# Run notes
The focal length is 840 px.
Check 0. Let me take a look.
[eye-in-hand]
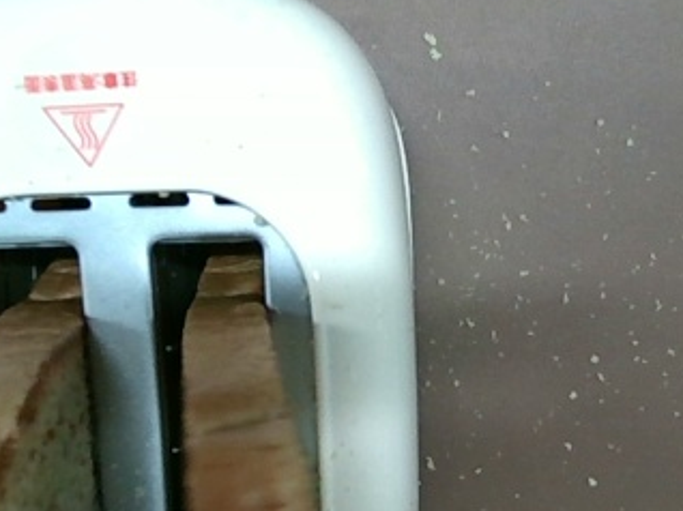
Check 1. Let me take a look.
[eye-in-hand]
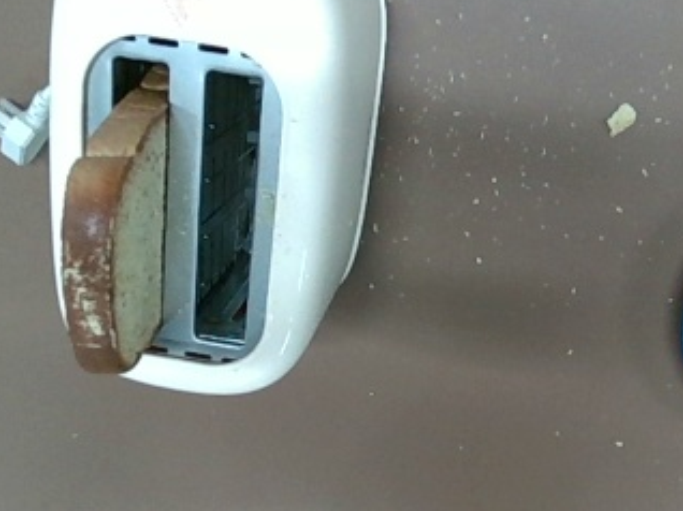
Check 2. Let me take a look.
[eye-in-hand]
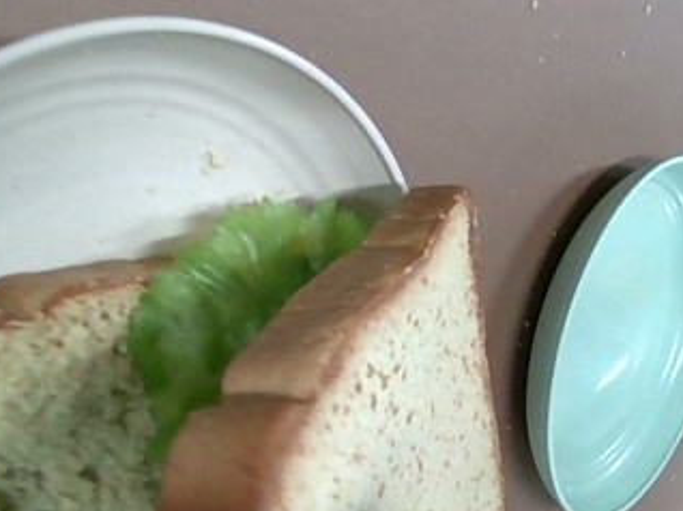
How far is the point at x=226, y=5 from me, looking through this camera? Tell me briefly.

Roughly 23.7 centimeters from the viewpoint.

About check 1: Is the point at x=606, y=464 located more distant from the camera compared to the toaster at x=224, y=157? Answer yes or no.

yes

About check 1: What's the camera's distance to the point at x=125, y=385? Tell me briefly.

It's roughly 61.3 centimeters from the lens.

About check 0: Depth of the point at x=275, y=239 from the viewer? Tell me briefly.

Close to 18.6 centimeters.

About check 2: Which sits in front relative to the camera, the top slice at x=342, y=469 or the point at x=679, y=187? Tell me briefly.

It's the top slice at x=342, y=469.

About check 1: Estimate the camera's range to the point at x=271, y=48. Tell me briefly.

Around 35.3 centimeters.

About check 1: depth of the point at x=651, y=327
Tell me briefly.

Looks like 53.4 centimeters.

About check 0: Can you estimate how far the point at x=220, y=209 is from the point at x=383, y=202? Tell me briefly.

Estimated: 3.6 centimeters.

